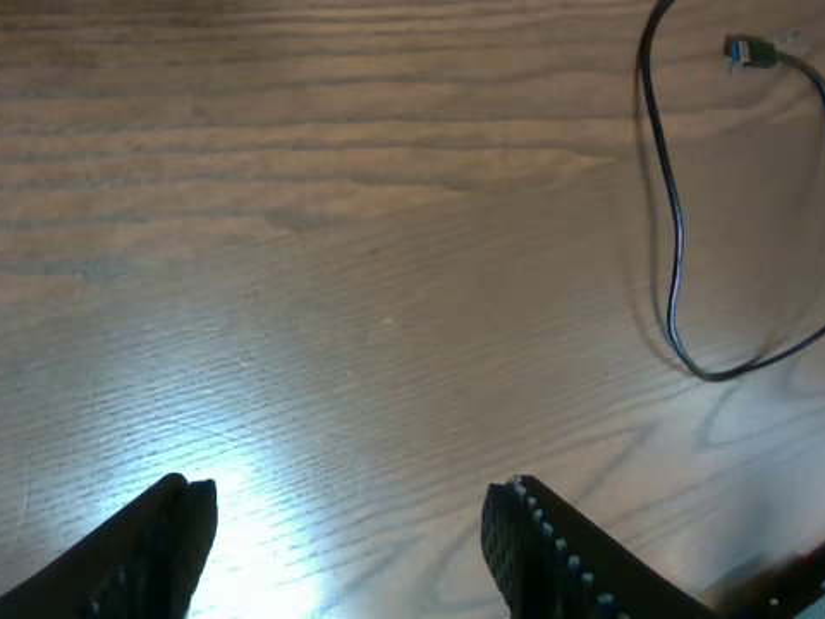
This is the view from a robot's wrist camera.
In the tool frame, the small plug near column 750, row 52's up/down displacement from the approach line is 6.5 centimeters up.
Centering the tool tip on the small plug near column 750, row 52 calls for a sideways translation of 25.2 centimeters right.
Ignoring sideways offset, the small plug near column 750, row 52 is ahead of the fingertips along the gripper's axis by 31.5 centimeters.
